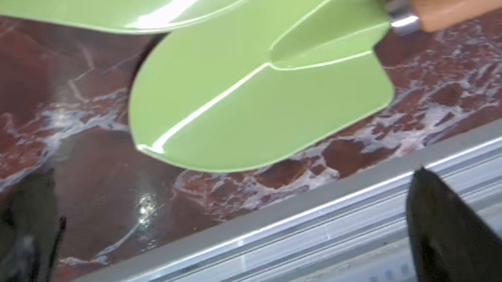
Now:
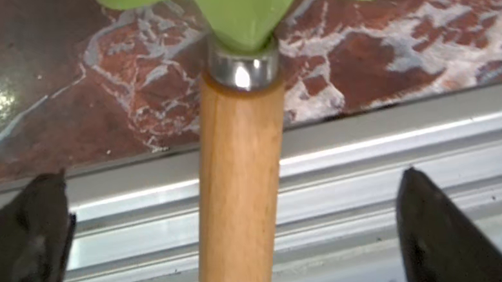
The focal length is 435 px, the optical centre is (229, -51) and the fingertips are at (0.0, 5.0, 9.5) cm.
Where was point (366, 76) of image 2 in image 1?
[349, 158]
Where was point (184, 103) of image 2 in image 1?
[237, 195]
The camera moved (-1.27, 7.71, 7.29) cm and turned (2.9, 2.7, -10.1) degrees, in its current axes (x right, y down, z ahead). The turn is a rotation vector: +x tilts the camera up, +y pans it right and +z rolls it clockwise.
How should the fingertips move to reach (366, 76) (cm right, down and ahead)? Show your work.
Same point in image 1: (349, 158)
Lens distortion: small, but non-square pixels can throw off triangulation
Depth by eye ≈ 13.6 cm
Right of the camera ≈ 4.3 cm
Down from the camera ≈ 3.7 cm
From the fingertips = (right, down, depth) − fingertips = (4.3, 3.7, 13.6) − (0.0, 5.0, 9.5) = (4.3, -1.3, 4.1) cm
Between the fingers? no
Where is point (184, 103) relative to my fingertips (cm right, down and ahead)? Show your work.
Same point in image 1: (237, 195)
Lens distortion: small, but non-square pixels can throw off triangulation
Depth by eye ≈ 13.3 cm
Right of the camera ≈ -1.4 cm
Down from the camera ≈ 4.4 cm
From the fingertips = (right, down, depth) − fingertips = (-1.4, 4.4, 13.3) − (0.0, 5.0, 9.5) = (-1.4, -0.6, 3.8) cm
Between the fingers? no
